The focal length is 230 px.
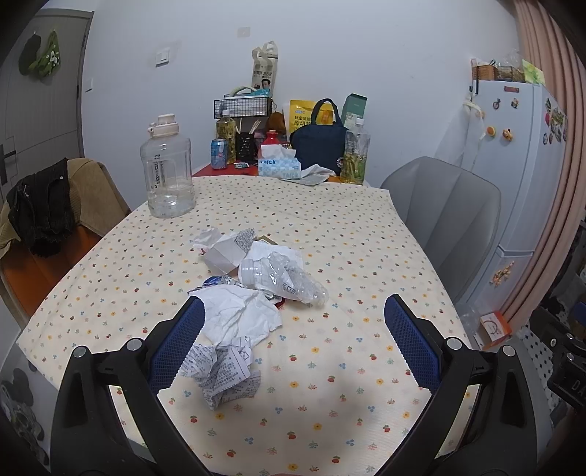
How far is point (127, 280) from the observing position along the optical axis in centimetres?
27.6

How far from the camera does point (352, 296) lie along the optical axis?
0.983ft

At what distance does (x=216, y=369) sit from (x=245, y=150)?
94.3 centimetres

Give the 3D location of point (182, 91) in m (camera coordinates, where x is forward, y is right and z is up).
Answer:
(0.931, -0.594, 0.774)

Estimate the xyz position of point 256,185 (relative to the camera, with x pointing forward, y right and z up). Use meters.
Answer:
(0.658, -0.108, 0.148)

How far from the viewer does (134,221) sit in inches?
16.83

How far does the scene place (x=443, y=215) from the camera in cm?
64.9

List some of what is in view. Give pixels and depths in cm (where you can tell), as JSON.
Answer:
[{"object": "big clear water jug", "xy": [166, 172]}, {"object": "printed crumpled paper", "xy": [223, 373], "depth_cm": 14.8}, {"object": "tissue box", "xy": [278, 166], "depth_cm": 70.0}, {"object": "white tissue", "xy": [237, 311], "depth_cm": 22.2}, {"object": "crushed clear plastic bottle", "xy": [281, 278]}, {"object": "small torn white carton", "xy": [223, 249], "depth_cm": 28.3}]

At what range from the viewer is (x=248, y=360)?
0.155 m

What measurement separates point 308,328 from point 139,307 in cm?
22.5

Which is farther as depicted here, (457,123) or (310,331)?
(457,123)

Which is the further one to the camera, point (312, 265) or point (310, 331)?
point (312, 265)

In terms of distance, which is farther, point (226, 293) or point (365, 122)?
point (365, 122)

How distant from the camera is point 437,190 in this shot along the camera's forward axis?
673 millimetres

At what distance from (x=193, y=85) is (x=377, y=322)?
128.7 cm

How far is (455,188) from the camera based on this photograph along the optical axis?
61.6cm

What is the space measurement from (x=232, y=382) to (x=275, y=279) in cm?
12.6

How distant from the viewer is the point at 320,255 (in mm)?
378
